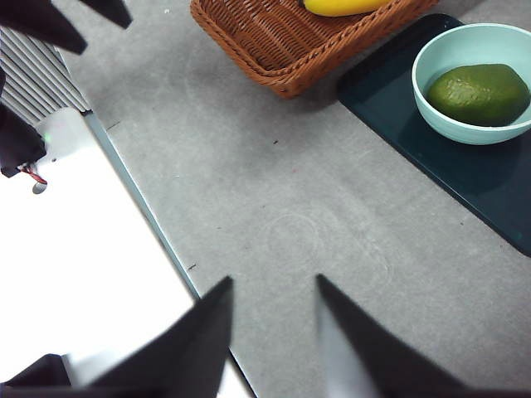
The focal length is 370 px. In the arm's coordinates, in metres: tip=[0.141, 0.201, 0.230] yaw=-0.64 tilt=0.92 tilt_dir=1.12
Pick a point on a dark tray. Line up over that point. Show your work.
Dark tray: at (487, 177)
Where the gripper would land: (332, 363)
Offset right in the image ≈ 0.150 m
Offset up in the image ≈ 0.150 m
Image right, in the arm's axes = (cos(yaw), sin(yaw)) = (cos(-0.64), sin(-0.64)) = (0.802, -0.597)
Image up, in the arm's axes = (-sin(yaw), cos(yaw)) = (0.597, 0.802)
Move = offset right · image right + offset up · image up = 0.150 · (0.802, -0.597) + 0.150 · (0.597, 0.802) = (0.210, 0.031) m
New position = tip + move = (0.141, 0.201) + (0.210, 0.031) = (0.351, 0.232) m
Distance to move = √(0.210² + 0.031²) = 0.212 m
Lined up to begin with (within 0.02 m)? 0.212 ≥ 0.02, so no
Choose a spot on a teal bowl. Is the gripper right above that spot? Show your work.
Teal bowl: at (476, 43)
Where the gripper would land: (332, 363)
Offset right in the image ≈ 0.160 m
Offset up in the image ≈ 0.270 m
Image right, in the arm's axes = (cos(yaw), sin(yaw)) = (cos(-0.64), sin(-0.64)) = (0.802, -0.597)
Image up, in the arm's axes = (-sin(yaw), cos(yaw)) = (0.597, 0.802)
Move = offset right · image right + offset up · image up = 0.160 · (0.802, -0.597) + 0.270 · (0.597, 0.802) = (0.290, 0.121) m
New position = tip + move = (0.141, 0.201) + (0.290, 0.121) = (0.431, 0.322) m
Distance to move = √(0.290² + 0.121²) = 0.314 m
Lined up (within 0.02 m)? 0.314 ≥ 0.02, so no
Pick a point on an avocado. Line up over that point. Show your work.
Avocado: at (487, 94)
Where the gripper would land: (332, 363)
Offset right in the image ≈ 0.152 m
Offset up in the image ≈ 0.203 m
Image right, in the arm's axes = (cos(yaw), sin(yaw)) = (cos(-0.64), sin(-0.64)) = (0.802, -0.597)
Image up, in the arm's axes = (-sin(yaw), cos(yaw)) = (0.597, 0.802)
Move = offset right · image right + offset up · image up = 0.152 · (0.802, -0.597) + 0.203 · (0.597, 0.802) = (0.243, 0.072) m
New position = tip + move = (0.141, 0.201) + (0.243, 0.072) = (0.384, 0.273) m
Distance to move = √(0.243² + 0.072²) = 0.253 m
Lined up to begin with (within 0.02 m)? 0.253 ≥ 0.02, so no
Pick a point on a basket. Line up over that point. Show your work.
Basket: at (284, 46)
Where the gripper would land: (332, 363)
Offset right in the image ≈ -0.029 m
Offset up in the image ≈ 0.354 m
Image right, in the arm's axes = (cos(yaw), sin(yaw)) = (cos(-0.64), sin(-0.64)) = (0.802, -0.597)
Image up, in the arm's axes = (-sin(yaw), cos(yaw)) = (0.597, 0.802)
Move = offset right · image right + offset up · image up = -0.029 · (0.802, -0.597) + 0.354 · (0.597, 0.802) = (0.188, 0.301) m
New position = tip + move = (0.141, 0.201) + (0.188, 0.301) = (0.329, 0.502) m
Distance to move = √(0.188² + 0.301²) = 0.355 m
Lined up to begin with (within 0.02 m)? 0.355 ≥ 0.02, so no
